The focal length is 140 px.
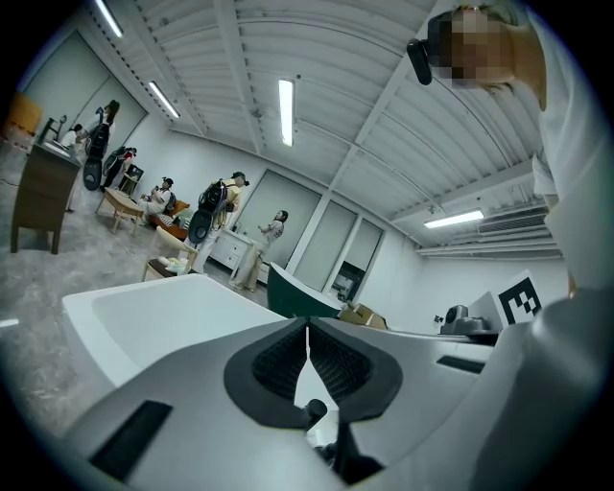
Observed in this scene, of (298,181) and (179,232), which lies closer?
(179,232)

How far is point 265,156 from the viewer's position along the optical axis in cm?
315.2

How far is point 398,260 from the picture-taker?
3498 mm

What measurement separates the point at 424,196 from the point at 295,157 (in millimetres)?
2854

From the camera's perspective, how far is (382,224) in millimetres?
3562

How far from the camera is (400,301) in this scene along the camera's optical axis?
341.7 centimetres

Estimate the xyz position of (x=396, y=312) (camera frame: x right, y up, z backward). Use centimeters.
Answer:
(245.2, -179.8, -337.7)

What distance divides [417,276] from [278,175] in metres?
4.758

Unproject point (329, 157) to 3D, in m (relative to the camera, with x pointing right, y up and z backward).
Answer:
(0.460, 1.788, -2.628)

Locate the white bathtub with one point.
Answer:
(144,316)

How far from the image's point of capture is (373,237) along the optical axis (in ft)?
11.936

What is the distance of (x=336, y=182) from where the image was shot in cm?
300.6

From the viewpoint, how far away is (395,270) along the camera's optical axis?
3.474 meters

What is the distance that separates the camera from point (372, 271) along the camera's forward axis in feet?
11.181

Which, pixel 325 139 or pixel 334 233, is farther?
pixel 334 233

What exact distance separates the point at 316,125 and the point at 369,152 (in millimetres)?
877

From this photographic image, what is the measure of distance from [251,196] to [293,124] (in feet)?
6.762

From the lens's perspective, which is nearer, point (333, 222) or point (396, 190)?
point (396, 190)
